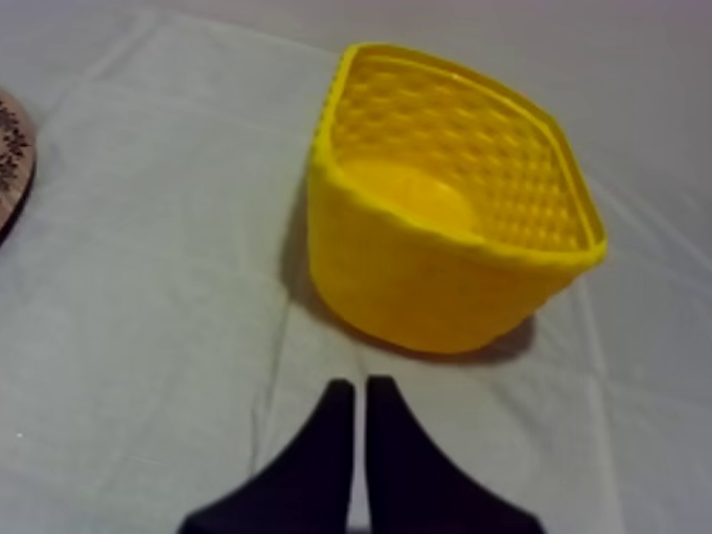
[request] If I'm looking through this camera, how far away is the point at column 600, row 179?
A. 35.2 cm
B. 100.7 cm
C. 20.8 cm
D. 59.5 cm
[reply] D
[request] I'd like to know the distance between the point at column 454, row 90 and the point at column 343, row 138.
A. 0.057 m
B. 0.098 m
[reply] B
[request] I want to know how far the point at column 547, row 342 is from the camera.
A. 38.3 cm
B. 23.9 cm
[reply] A
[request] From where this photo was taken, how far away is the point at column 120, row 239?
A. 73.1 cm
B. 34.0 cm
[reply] B
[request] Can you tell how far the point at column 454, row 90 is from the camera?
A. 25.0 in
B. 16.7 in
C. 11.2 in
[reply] B
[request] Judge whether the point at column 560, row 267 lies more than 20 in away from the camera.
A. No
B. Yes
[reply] A
